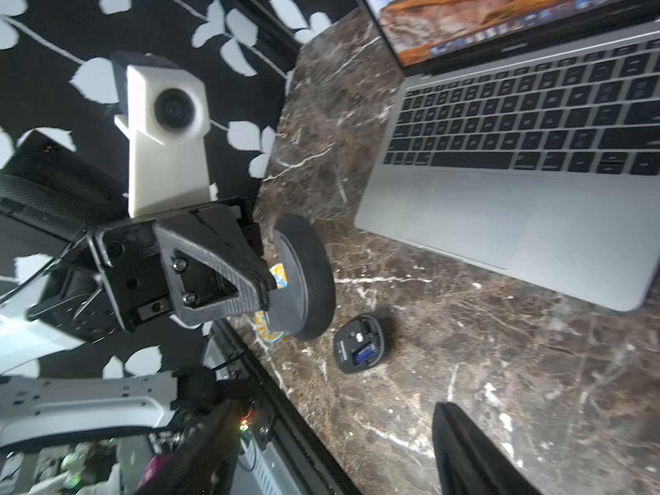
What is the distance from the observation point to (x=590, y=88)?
0.241 m

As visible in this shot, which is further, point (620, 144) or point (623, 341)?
point (620, 144)

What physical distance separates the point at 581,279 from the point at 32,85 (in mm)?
848

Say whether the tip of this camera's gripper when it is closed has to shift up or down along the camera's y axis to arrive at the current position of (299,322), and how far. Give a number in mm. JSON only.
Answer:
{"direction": "up", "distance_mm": 24}

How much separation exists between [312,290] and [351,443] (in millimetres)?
320

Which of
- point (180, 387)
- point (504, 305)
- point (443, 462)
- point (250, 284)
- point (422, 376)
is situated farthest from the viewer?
point (180, 387)

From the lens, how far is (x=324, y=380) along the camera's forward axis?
404 mm

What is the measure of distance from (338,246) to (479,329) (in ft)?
0.787

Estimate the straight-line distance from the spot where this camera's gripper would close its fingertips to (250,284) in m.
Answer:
0.066

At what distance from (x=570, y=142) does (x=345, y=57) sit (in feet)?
1.515

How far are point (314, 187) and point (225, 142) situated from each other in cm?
32.9

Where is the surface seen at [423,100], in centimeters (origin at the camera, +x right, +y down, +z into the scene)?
(12.8, -18.9, 38.5)

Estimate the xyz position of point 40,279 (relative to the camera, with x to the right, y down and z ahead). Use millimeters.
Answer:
(-240, 25, 232)

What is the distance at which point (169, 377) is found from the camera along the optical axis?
1.437ft

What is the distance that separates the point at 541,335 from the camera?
22.9cm

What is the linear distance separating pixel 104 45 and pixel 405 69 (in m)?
0.594

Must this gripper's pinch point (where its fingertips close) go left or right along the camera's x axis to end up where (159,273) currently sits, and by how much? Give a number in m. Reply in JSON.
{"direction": "left", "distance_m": 0.102}

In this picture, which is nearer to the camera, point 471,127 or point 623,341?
point 623,341

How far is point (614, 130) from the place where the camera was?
0.222m

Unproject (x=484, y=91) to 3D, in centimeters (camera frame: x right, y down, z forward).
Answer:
(17.7, -16.5, 31.8)

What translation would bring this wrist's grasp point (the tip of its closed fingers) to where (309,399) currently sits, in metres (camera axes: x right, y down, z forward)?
(-0.032, 0.164, 0.325)

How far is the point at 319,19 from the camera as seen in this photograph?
65.6 centimetres

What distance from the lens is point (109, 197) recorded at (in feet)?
0.683

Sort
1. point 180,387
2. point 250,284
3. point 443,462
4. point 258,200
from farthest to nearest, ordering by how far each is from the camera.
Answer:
point 258,200
point 180,387
point 250,284
point 443,462

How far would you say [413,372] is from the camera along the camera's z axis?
30.6 centimetres

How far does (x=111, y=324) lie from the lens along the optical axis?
0.769ft

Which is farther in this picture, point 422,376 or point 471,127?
point 471,127
